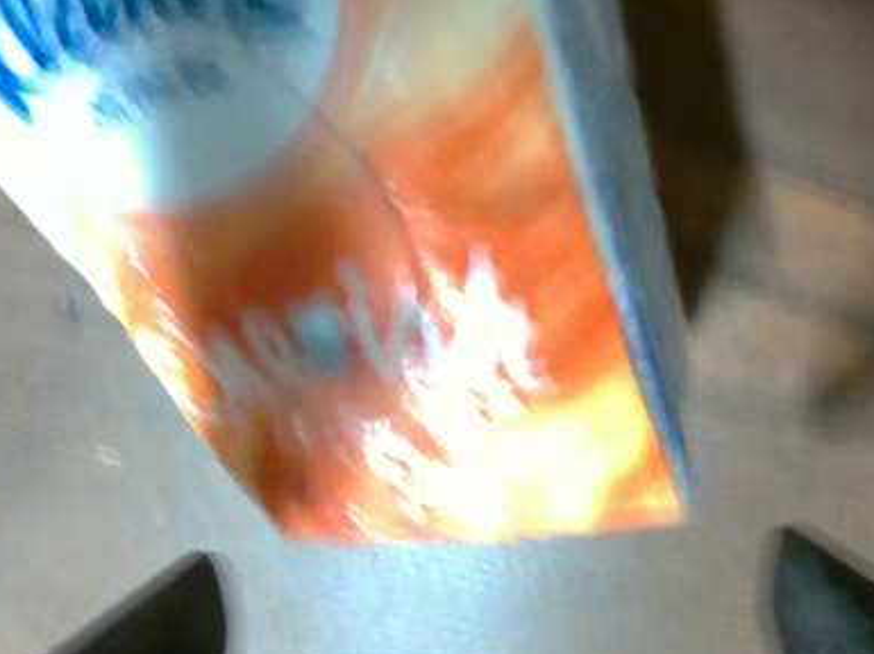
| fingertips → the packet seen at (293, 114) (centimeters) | 7 |
